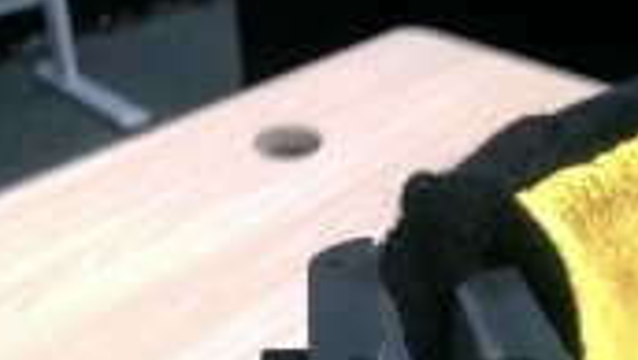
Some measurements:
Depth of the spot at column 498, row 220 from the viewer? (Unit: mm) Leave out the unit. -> 101
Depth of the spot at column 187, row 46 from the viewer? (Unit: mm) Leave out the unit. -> 2733
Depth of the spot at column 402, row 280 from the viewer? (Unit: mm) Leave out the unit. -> 96
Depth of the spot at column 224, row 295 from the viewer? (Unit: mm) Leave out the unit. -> 439
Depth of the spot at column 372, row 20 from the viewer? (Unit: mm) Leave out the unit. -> 1465
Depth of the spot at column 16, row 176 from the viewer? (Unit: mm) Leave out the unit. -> 1973
